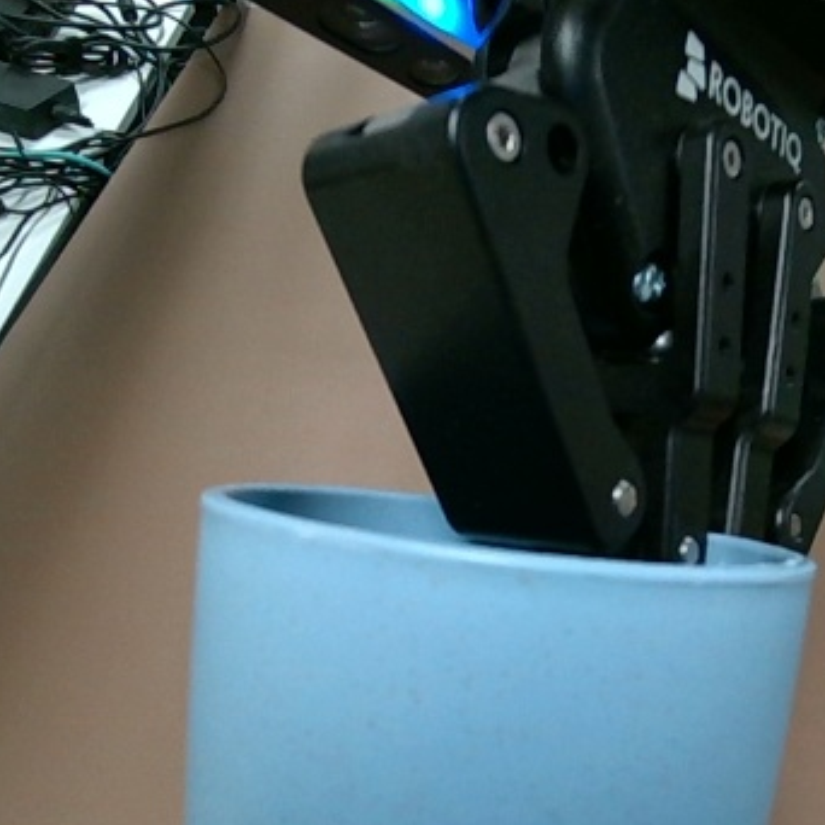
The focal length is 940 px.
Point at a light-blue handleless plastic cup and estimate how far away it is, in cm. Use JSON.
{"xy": [488, 768], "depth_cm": 8.9}
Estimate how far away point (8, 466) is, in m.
0.687
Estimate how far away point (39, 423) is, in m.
0.720
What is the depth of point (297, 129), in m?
1.092
